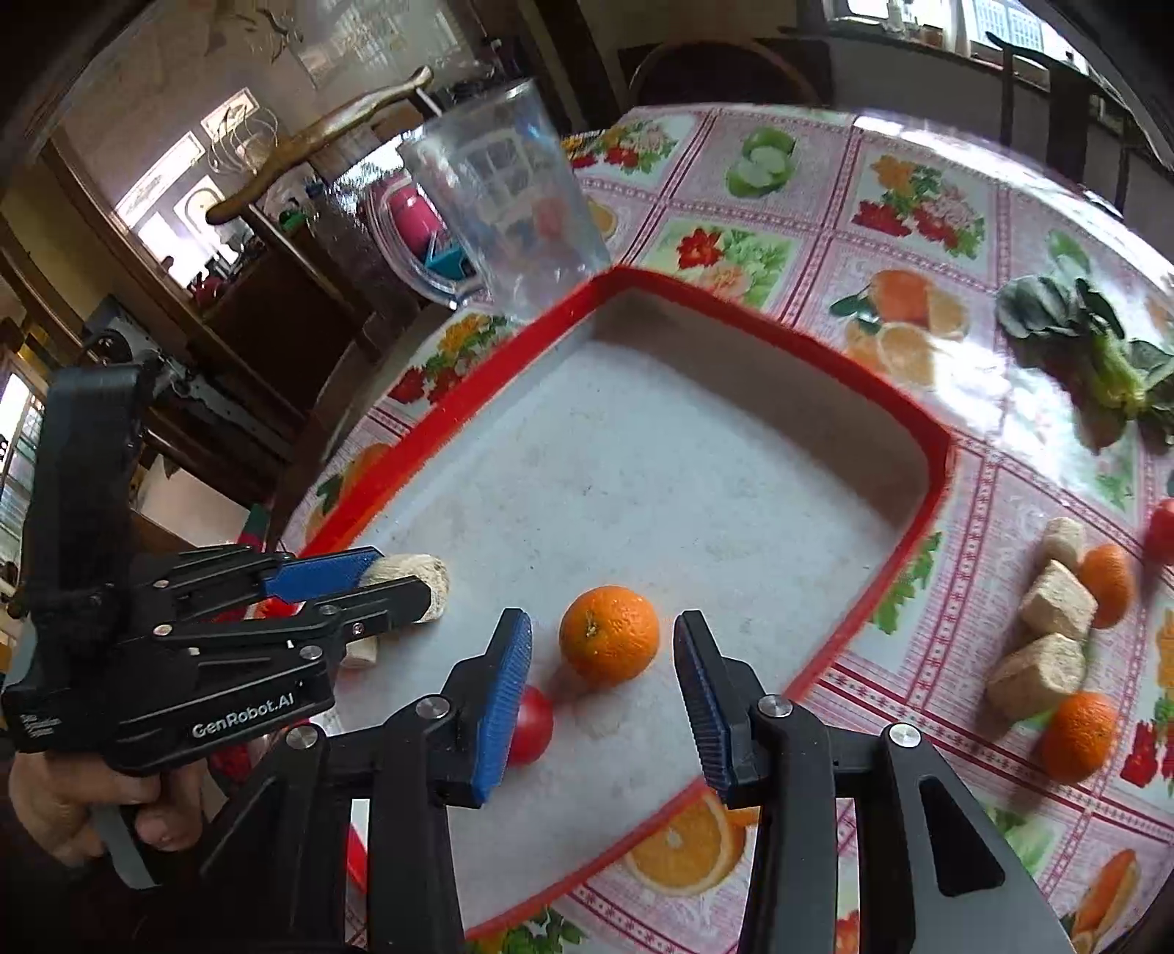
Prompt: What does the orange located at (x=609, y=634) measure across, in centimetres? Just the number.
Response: 3.4

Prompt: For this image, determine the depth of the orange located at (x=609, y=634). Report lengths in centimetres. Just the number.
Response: 14.3

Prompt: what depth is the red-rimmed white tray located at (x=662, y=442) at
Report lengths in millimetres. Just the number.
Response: 203

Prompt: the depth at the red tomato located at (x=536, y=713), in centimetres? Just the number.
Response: 14.6

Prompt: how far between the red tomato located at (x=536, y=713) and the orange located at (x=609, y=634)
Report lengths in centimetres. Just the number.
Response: 4.1

